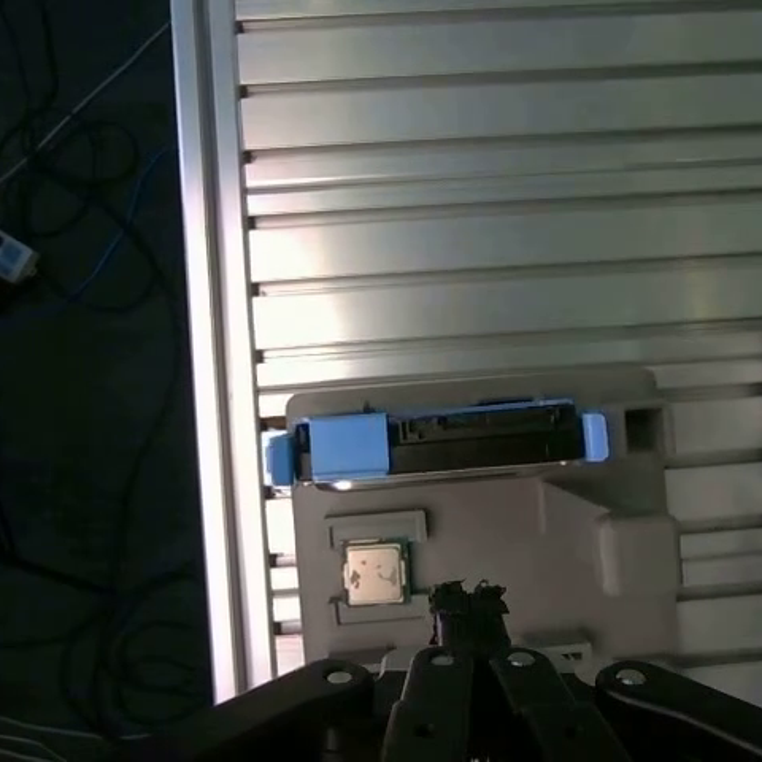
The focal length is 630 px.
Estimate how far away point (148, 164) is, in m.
1.173
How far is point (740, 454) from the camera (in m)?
0.376
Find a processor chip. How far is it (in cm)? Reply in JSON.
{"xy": [375, 564], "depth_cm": 34.6}
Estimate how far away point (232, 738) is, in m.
0.089
